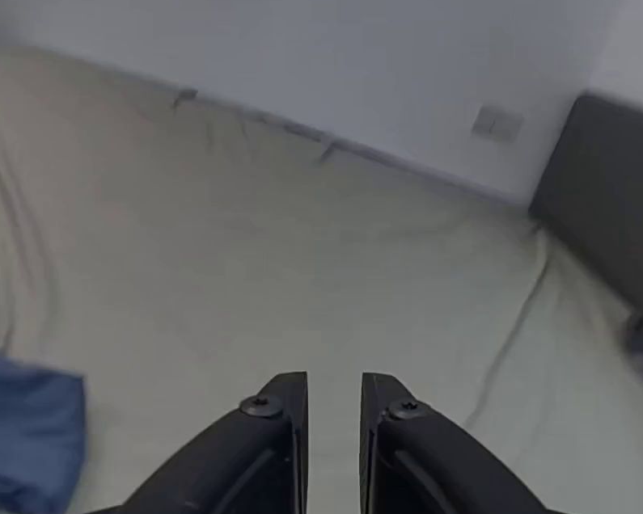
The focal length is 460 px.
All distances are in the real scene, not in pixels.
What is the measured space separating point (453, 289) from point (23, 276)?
900mm

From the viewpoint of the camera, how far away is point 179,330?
1.893ft

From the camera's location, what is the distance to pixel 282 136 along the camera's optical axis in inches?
58.51

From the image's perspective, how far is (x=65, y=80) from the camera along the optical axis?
127.5cm

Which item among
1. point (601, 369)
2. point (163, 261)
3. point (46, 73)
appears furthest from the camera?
point (46, 73)

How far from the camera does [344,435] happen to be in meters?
0.53

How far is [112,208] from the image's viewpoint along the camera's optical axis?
30.27 inches

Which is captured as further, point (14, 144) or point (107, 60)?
point (107, 60)

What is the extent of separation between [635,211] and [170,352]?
3.836 feet

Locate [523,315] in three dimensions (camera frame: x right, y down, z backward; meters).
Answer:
(0.505, 0.161, -1.091)

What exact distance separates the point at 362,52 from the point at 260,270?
0.92 meters

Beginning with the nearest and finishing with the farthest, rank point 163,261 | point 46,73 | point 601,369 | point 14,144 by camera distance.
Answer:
1. point 163,261
2. point 14,144
3. point 601,369
4. point 46,73

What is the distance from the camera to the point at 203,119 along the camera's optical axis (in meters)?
1.45

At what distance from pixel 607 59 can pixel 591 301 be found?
0.91 meters

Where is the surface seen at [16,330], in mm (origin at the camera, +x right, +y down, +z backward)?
(-334, 93, -439)

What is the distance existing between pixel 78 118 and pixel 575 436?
4.271ft

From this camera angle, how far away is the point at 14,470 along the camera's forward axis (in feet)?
0.99

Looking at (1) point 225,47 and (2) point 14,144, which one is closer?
(2) point 14,144

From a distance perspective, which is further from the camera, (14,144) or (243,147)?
(243,147)

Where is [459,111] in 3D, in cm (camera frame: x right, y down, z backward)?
(47.1, -48.3, -145.5)

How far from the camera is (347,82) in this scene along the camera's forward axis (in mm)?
1418

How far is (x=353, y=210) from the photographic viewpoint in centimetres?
132.5

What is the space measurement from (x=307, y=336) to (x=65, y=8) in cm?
142.4
